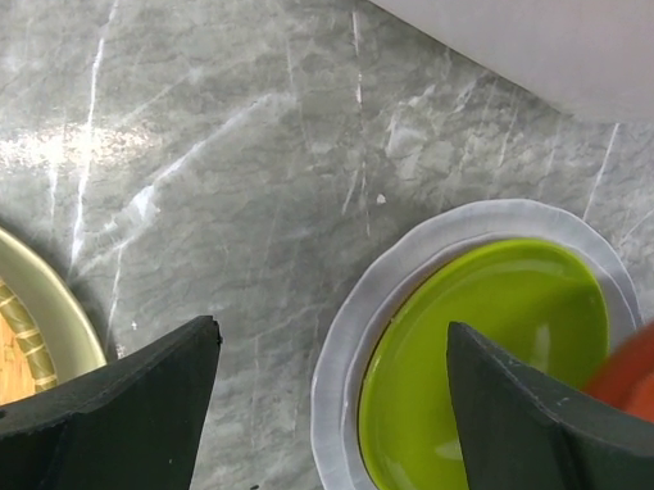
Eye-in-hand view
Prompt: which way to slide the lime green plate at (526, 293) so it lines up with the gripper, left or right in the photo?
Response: left

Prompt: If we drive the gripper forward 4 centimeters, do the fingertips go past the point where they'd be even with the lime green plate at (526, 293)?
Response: no

